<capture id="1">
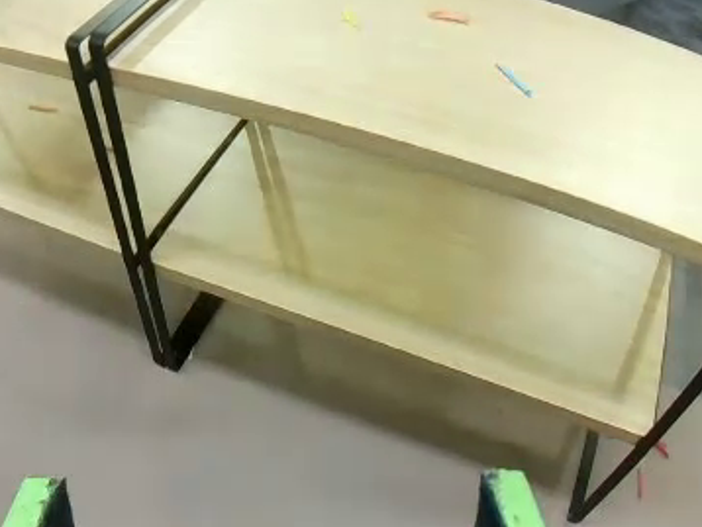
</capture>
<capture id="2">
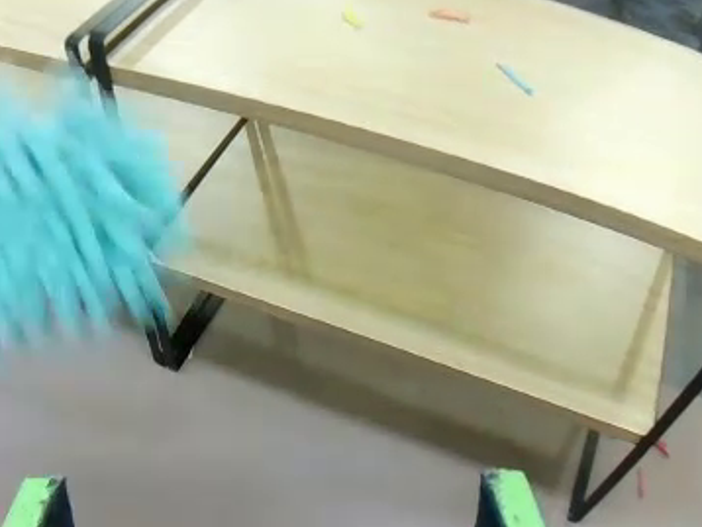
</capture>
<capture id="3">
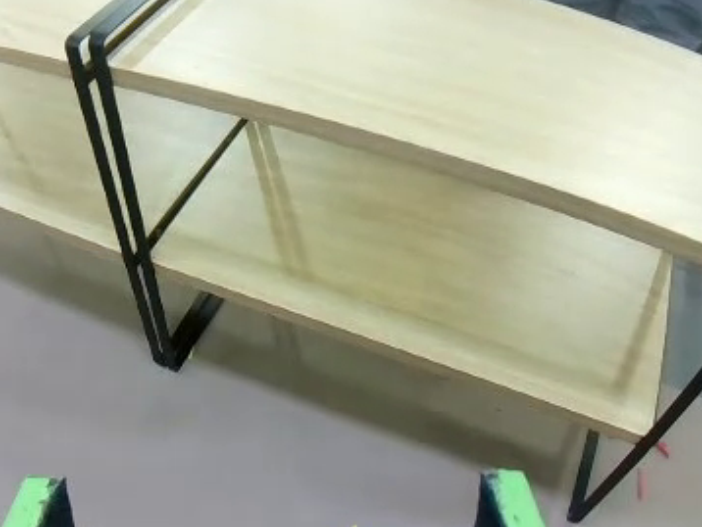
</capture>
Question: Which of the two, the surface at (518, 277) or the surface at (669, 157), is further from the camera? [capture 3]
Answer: The surface at (518, 277)

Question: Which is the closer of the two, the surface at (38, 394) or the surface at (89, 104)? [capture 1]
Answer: The surface at (89, 104)

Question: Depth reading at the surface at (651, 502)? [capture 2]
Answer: Approx. 59 cm

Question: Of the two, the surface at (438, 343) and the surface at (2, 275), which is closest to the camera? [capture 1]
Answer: The surface at (438, 343)

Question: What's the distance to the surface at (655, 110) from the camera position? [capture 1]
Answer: Approx. 40 cm

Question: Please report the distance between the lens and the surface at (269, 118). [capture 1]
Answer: Approx. 38 cm

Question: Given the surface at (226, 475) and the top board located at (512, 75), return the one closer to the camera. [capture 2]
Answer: The top board located at (512, 75)

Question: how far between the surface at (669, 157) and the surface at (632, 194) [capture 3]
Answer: Approx. 5 cm

